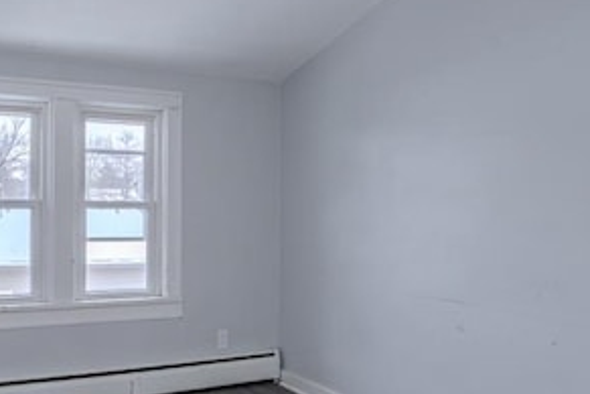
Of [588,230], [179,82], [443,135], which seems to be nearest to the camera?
[588,230]

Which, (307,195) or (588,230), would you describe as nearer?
(588,230)

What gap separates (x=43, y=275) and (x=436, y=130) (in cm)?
250

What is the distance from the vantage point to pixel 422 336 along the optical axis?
3.51m

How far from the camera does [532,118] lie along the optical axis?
305 centimetres

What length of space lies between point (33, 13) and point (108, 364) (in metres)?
2.28

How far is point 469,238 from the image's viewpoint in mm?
3319

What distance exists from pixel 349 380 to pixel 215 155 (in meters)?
1.76

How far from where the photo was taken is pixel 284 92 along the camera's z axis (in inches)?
183

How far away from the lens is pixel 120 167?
4100 mm

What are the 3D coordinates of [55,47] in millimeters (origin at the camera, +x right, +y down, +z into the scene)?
(-1473, -927, 3545)

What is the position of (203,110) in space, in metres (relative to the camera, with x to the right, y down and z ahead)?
(-0.67, -0.62, 4.33)

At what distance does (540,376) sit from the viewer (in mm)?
2991

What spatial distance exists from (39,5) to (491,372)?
9.64 ft

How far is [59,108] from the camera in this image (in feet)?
12.3

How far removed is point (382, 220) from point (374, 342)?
73 cm

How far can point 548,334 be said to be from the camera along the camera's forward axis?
2.97 meters

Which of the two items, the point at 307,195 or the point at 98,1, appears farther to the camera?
the point at 307,195

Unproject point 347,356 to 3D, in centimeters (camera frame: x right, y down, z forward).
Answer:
(30, 101, 399)

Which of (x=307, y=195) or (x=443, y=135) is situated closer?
(x=443, y=135)

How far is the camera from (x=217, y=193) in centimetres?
439

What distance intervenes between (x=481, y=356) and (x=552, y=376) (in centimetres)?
35

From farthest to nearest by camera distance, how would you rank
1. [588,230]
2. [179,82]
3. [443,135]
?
[179,82] > [443,135] > [588,230]
